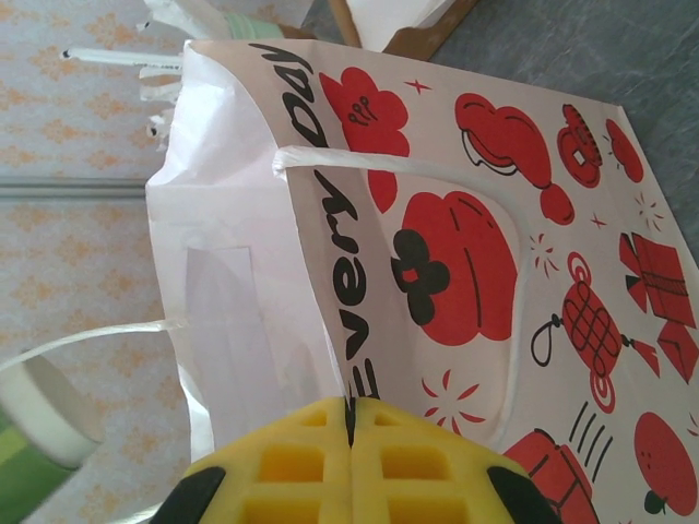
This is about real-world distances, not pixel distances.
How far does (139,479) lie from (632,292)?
0.757 m

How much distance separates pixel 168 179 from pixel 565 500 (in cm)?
19.9

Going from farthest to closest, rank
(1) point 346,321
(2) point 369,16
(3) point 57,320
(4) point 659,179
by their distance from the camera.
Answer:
(3) point 57,320
(2) point 369,16
(4) point 659,179
(1) point 346,321

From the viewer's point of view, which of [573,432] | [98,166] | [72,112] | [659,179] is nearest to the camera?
[573,432]

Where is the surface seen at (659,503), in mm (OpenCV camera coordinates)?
(121, 98, 169)

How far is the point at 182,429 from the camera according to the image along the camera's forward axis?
29.16 inches

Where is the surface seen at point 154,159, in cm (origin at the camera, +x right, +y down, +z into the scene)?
(-38.0, -18.8, 80.9)

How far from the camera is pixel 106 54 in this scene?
426mm

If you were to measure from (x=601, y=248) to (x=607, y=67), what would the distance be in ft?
0.481

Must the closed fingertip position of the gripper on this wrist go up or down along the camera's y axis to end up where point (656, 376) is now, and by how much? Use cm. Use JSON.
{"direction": "down", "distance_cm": 2.0}

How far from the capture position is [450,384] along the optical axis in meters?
0.130

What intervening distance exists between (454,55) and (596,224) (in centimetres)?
23.6

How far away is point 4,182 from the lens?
731mm

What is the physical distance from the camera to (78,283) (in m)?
0.748

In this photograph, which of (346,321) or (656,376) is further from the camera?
(656,376)

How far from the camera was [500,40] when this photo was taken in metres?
0.333

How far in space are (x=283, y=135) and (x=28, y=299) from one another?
0.798m

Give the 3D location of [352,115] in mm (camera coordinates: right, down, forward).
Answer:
(-1, -47, 139)

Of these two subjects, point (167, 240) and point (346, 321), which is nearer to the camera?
point (346, 321)

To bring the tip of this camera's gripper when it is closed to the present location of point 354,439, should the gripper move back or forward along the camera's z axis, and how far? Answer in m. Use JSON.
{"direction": "back", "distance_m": 0.023}

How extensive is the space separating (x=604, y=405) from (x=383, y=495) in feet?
0.500

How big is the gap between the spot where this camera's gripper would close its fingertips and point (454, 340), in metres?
0.054

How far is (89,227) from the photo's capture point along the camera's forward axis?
79.4 cm

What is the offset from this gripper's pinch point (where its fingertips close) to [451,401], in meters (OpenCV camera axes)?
(0.029, 0.008, 0.036)

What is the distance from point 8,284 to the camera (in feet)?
2.282

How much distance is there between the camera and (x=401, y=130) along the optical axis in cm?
15.0

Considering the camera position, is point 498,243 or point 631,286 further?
point 631,286
